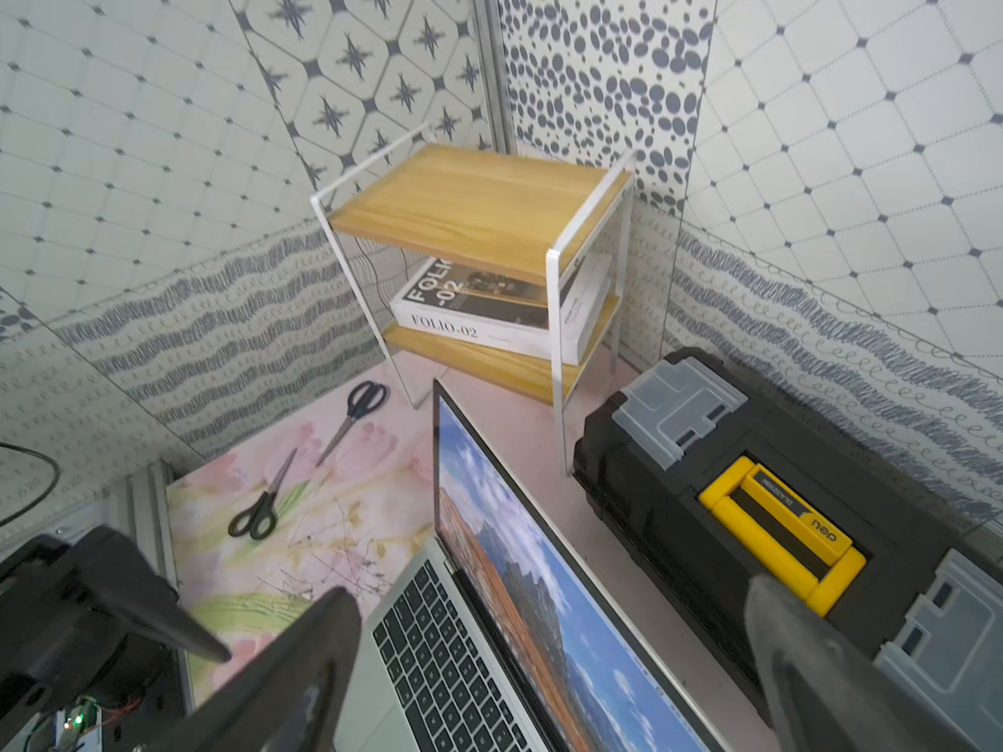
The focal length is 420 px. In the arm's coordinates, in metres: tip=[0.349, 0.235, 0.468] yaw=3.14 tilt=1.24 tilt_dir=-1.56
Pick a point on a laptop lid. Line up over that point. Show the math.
Laptop lid: pixel (611, 704)
Going straight down, the gripper lands at: (565, 745)
Error right in the image ≈ 0.027 m
Error up in the image ≈ 0.011 m
Image right, in the arm's axes = (cos(yaw), sin(yaw)) = (cos(3.14), sin(3.14)) = (-1.000, 0.002)
Image up, in the arm's axes = (-sin(yaw), cos(yaw)) = (-0.002, -1.000)
Move = error right × image right + error up × image up = 0.027 × (-1.000, 0.002) + 0.011 × (-0.002, -1.000) = (-0.027, -0.011) m
Goal = tip + move = (0.349, 0.235) + (-0.027, -0.011) = (0.322, 0.224) m
Length of the move = √((-0.027)² + (-0.011)²) = 0.029 m
Already lined up (within 0.02 m)? 0.029 ≥ 0.02, so no
